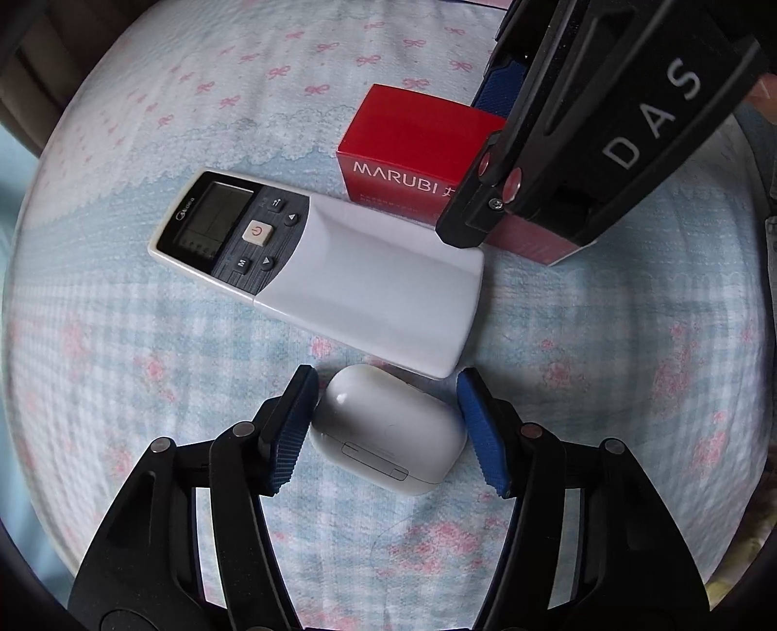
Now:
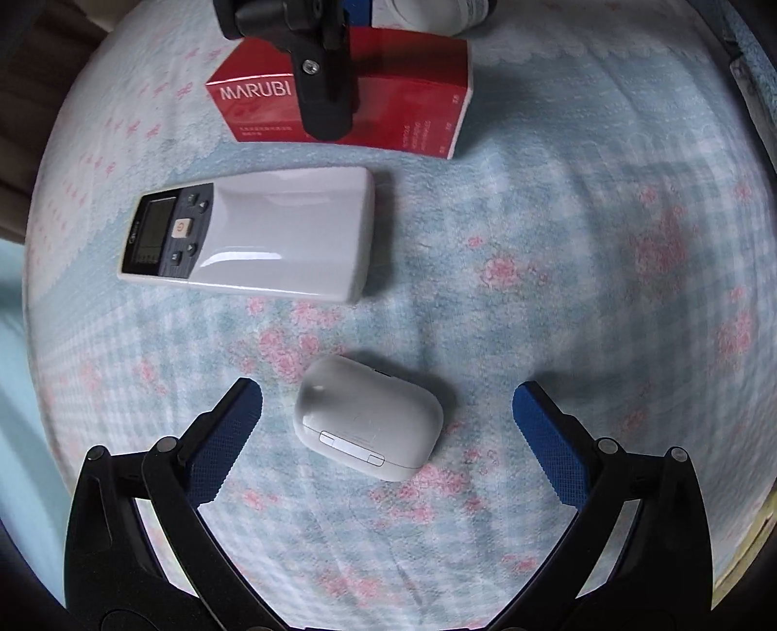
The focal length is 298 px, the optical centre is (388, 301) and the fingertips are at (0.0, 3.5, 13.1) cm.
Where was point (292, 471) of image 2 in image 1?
[312, 516]
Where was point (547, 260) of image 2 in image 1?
[594, 372]
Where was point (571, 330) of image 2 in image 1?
[596, 431]
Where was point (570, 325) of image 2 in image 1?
[597, 427]
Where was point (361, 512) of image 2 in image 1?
[372, 561]
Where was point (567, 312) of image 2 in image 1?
[597, 416]
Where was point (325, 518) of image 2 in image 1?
[332, 562]
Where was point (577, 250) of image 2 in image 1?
[617, 368]
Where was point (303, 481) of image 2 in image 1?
[321, 527]
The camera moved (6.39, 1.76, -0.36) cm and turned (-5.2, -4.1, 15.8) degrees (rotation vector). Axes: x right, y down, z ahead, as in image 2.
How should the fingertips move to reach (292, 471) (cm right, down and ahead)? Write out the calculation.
In image 1: (312, 516)
Lens distortion: too large to triangulate
Depth ≈ 16.7 cm
Right of the camera ≈ -6.3 cm
Down from the camera ≈ 11.2 cm
Offset = (right, down, depth) - fingertips = (-6.3, 11.2, 16.7) - (0.0, 3.5, 13.1) = (-6.3, 7.7, 3.6) cm
Would the fingertips close on that exact spot? no
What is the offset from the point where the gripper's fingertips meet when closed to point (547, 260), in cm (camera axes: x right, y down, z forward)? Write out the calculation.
In image 1: (594, 372)
Lens distortion: too large to triangulate
Depth ≈ 15.8 cm
Right of the camera ≈ 9.4 cm
Down from the camera ≈ -2.4 cm
Offset = (right, down, depth) - fingertips = (9.4, -2.4, 15.8) - (0.0, 3.5, 13.1) = (9.4, -5.9, 2.7) cm
Would the fingertips close on that exact spot? no
